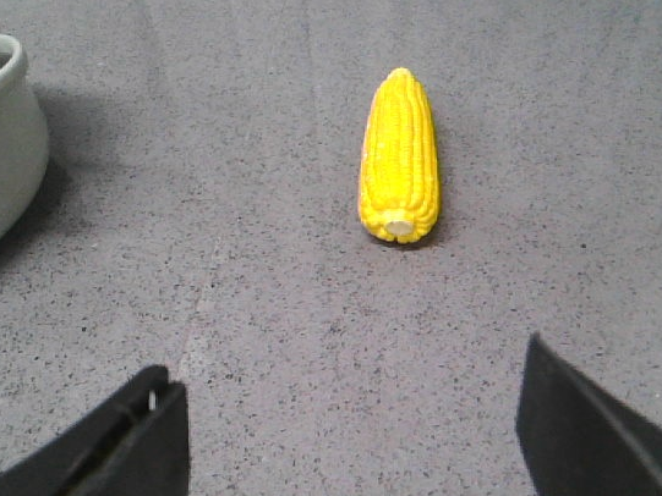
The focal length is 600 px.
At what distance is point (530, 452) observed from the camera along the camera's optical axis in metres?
0.111

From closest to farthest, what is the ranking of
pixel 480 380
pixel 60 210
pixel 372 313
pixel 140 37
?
1. pixel 480 380
2. pixel 372 313
3. pixel 60 210
4. pixel 140 37

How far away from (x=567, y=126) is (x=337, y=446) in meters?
0.315

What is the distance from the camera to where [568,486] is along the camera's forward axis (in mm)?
95

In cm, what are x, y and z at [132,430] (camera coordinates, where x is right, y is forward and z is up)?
(-3.0, 9.2, -2.7)

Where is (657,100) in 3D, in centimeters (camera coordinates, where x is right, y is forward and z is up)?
(26.5, 48.9, 12.0)

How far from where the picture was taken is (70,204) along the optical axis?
1.403 ft

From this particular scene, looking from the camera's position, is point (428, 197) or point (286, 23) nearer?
point (428, 197)

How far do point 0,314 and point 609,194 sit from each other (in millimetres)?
399

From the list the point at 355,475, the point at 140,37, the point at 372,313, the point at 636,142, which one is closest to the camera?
the point at 355,475

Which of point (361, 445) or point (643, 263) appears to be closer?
point (361, 445)

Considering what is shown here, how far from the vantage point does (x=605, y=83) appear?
0.510m

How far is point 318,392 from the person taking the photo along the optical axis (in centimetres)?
31.9

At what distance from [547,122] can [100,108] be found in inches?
14.41

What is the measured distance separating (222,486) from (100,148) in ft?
0.963

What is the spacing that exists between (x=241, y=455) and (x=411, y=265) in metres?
0.153

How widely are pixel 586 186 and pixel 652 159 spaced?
0.062 metres

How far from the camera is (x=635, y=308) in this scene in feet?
1.144

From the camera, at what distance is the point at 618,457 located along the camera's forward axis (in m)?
0.079

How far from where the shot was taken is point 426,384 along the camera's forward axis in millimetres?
320

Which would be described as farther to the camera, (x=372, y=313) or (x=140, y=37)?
(x=140, y=37)

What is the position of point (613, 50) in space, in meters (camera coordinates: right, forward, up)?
(0.256, 0.545, 0.179)

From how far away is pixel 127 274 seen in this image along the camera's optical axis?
0.381 metres
